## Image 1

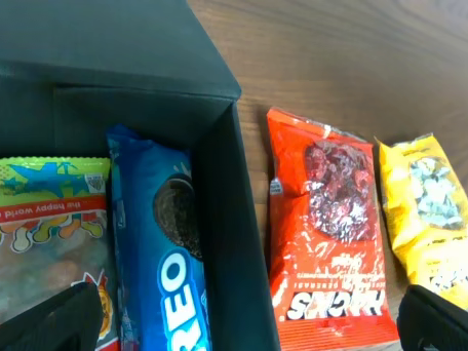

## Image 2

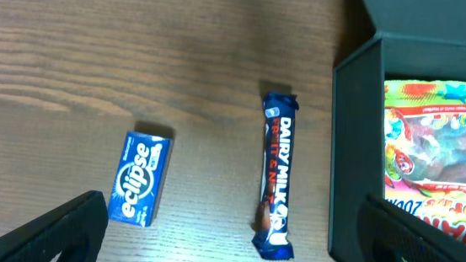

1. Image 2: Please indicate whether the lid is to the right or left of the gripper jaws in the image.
right
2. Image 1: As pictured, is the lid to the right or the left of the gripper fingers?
left
